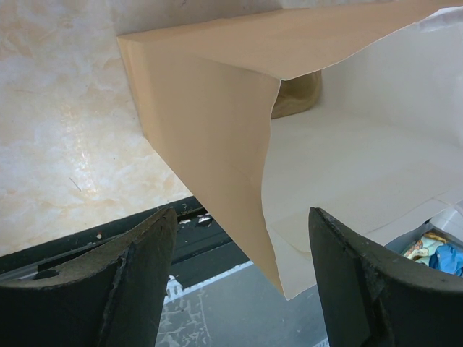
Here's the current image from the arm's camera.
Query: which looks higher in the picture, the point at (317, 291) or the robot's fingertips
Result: The robot's fingertips
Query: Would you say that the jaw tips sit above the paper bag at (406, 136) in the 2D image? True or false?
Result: False
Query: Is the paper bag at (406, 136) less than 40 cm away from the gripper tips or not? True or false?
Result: True
